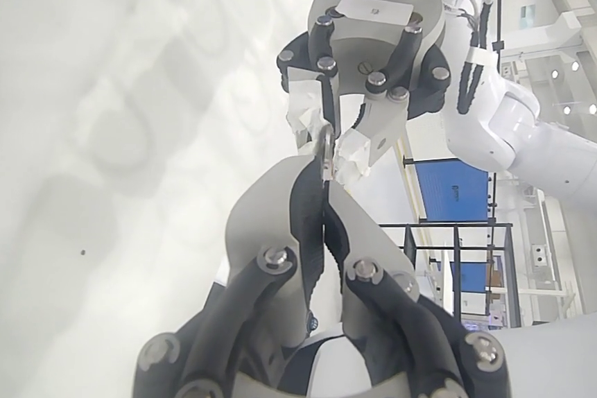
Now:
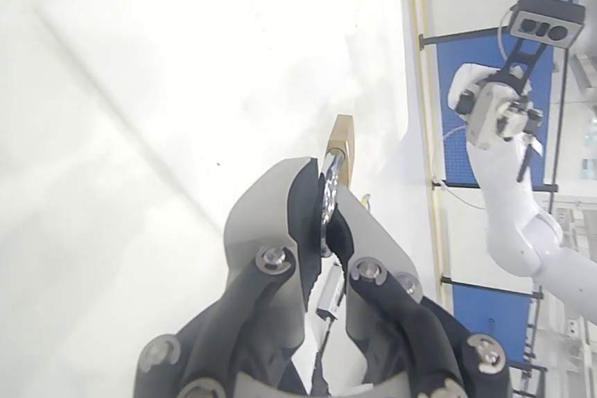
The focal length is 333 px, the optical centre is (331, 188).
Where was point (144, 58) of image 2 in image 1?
out of view
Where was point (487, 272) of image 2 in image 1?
[444, 145]
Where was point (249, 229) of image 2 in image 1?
moved
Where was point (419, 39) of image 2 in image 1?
out of view
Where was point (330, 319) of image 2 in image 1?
hidden
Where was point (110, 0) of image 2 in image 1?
out of view
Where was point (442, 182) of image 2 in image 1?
hidden
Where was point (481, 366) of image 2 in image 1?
on the gripper
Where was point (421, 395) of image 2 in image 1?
on the gripper
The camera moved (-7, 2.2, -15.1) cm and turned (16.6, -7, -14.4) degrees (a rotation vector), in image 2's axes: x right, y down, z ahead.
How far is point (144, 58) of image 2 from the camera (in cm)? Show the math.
Match in image 1: out of view, so can't triangulate
Depth ≈ 20.8 cm
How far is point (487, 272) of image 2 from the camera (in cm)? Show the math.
Match in image 1: (444, 145)
Lens distortion: small
Corrected for the turn = (444, 145) rotated by (-16.6, 7, 14.4) degrees = (489, 279)
Parallax in y = 279 − 272 = 7 px, too small to triangulate
Depth ≈ 414.9 cm
